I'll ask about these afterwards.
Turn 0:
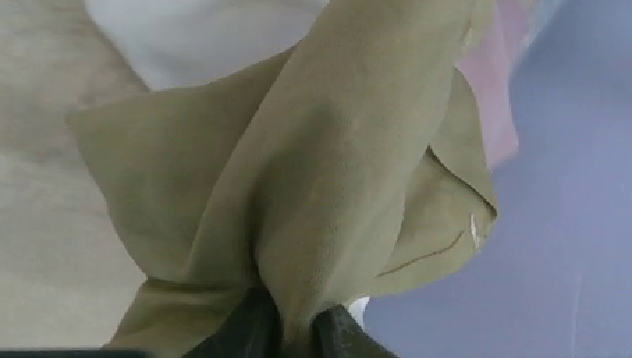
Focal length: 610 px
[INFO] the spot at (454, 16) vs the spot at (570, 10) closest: The spot at (454, 16).
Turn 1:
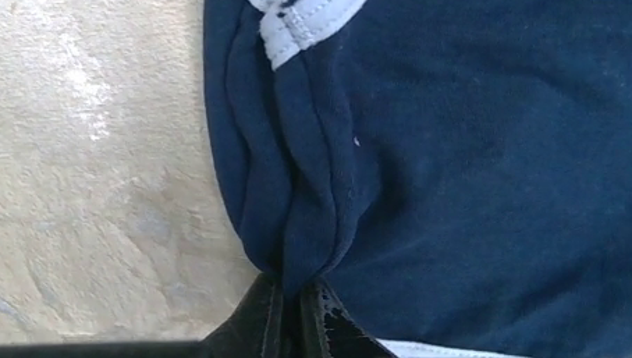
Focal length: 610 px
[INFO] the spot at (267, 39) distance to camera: 11.8 cm.
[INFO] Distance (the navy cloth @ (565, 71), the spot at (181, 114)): 8.4 cm.
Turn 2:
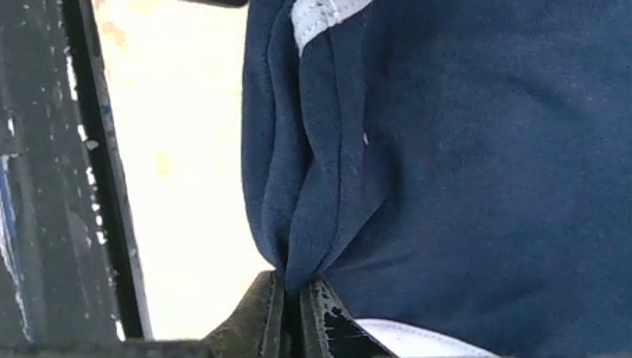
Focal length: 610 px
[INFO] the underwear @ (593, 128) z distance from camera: 15.3 cm.
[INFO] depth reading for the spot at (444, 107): 16.8 cm.
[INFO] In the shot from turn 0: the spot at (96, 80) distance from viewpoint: 22.1 cm.
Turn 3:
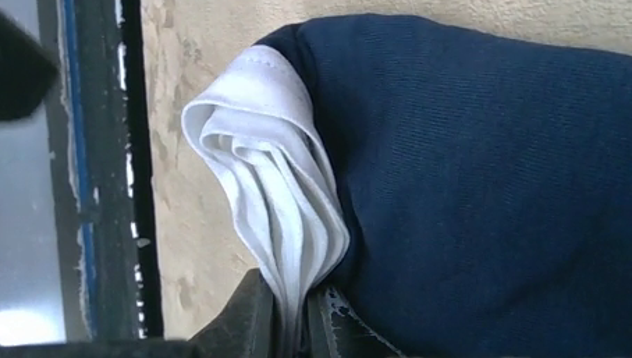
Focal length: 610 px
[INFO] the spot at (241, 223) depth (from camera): 12.7 cm.
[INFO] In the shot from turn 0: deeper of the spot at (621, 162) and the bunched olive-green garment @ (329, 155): The spot at (621, 162).
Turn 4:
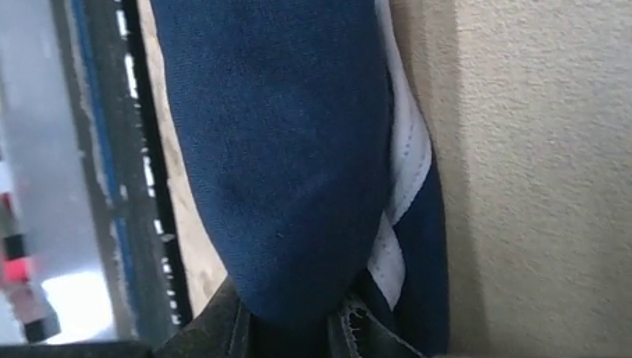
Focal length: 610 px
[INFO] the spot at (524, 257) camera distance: 10.8 cm.
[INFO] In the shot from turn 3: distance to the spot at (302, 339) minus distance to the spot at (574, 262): 3.1 cm.
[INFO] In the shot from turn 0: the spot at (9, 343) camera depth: 25.7 cm.
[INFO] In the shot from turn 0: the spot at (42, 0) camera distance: 19.8 cm.
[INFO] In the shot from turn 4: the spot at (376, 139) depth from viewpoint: 11.0 cm.
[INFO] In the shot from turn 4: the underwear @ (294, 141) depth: 10.5 cm.
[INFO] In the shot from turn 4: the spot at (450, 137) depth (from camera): 11.6 cm.
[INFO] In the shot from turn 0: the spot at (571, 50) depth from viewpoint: 37.4 cm.
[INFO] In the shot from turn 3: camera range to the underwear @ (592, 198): 9.0 cm.
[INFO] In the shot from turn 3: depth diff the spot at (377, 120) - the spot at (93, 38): -14.7 cm.
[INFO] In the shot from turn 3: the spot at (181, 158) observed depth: 22.1 cm.
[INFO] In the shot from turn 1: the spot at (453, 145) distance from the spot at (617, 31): 4.2 cm.
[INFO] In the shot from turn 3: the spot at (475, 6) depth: 11.0 cm.
